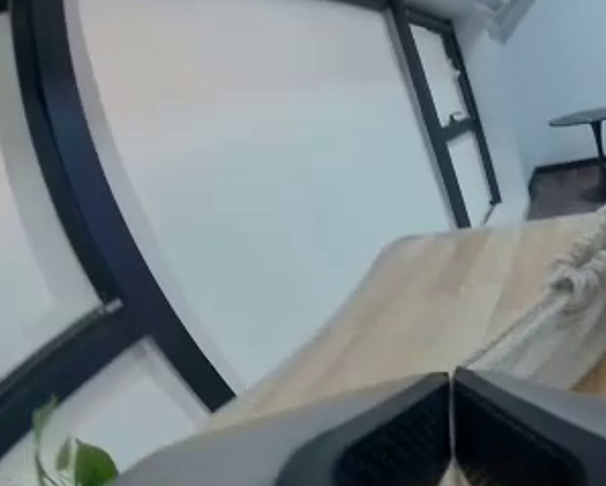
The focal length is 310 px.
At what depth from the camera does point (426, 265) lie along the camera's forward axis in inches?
24.10

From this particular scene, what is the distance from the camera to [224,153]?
949 millimetres

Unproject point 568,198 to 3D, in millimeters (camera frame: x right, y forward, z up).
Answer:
(2126, 1837, 367)

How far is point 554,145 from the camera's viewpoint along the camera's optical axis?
2.23 metres

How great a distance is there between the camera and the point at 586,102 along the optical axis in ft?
5.95

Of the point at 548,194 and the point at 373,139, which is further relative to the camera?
the point at 548,194

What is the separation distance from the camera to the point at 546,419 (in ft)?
0.18

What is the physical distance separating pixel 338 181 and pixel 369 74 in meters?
0.63

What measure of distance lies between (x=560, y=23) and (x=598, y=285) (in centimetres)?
337.3

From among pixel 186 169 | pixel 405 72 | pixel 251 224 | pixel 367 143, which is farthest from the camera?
pixel 405 72

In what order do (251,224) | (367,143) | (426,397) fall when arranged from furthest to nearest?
(367,143) > (251,224) > (426,397)

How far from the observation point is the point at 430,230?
5.346ft

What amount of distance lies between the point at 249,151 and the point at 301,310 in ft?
1.75

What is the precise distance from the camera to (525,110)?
2308 millimetres

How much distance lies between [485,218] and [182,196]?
2.15 meters

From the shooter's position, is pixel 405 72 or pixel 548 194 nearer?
pixel 405 72

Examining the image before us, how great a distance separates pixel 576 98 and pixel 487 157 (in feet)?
3.93

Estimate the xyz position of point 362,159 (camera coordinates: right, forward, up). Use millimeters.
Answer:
(246, 1320, 368)

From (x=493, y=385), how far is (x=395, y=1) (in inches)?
78.57

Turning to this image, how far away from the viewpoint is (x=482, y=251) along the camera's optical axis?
1.771ft

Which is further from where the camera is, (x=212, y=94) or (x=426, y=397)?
(x=212, y=94)

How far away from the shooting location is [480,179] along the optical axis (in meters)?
2.16

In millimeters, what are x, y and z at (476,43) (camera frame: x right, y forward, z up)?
(1223, 1860, 1622)
